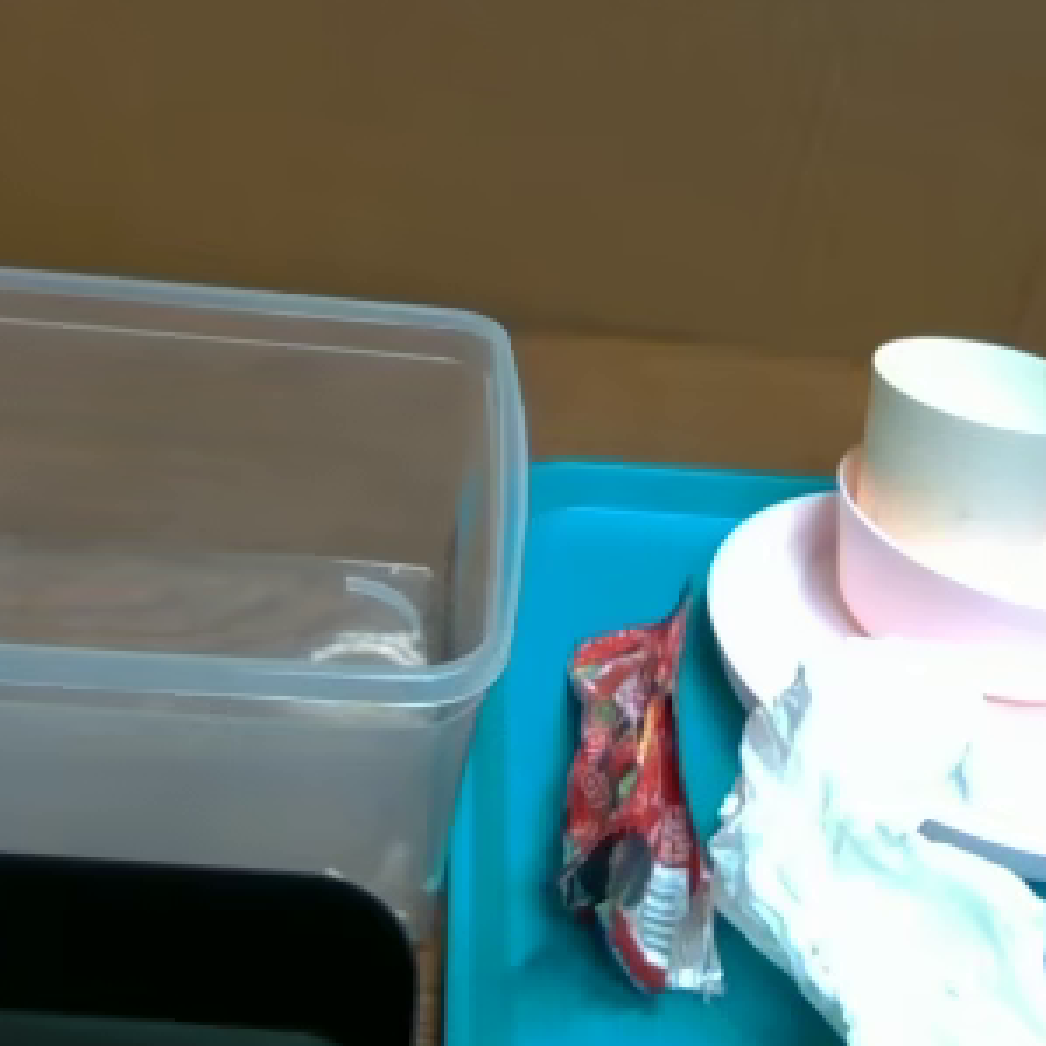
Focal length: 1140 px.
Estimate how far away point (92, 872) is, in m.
0.238
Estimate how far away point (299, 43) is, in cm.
52.8
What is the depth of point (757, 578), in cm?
39.1
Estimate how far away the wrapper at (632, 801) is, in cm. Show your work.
Real size ≈ 3.1 cm
Endpoints: (564, 808), (682, 797)
Apparent size = √((682 − 564)² + (808 − 797)²) = 119 px
Depth = focal length × real size ÷ apparent size = 1140 × 3.1 ÷ 119 = 29.7 cm
